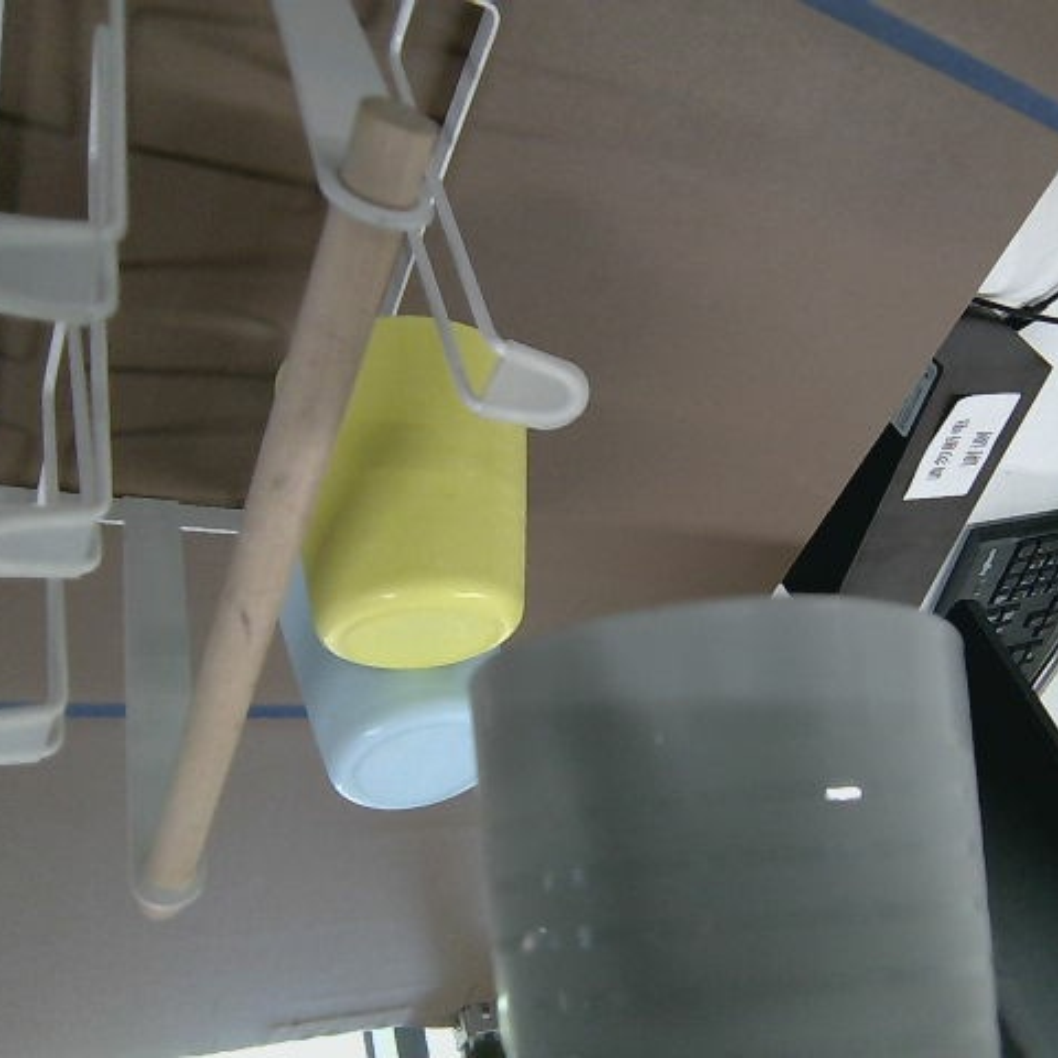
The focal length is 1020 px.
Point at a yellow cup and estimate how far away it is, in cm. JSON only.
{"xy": [417, 534], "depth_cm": 26.6}
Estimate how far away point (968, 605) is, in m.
0.603
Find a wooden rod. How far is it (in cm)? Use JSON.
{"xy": [393, 137], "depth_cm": 16.9}
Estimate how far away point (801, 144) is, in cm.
39.7
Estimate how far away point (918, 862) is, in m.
0.124
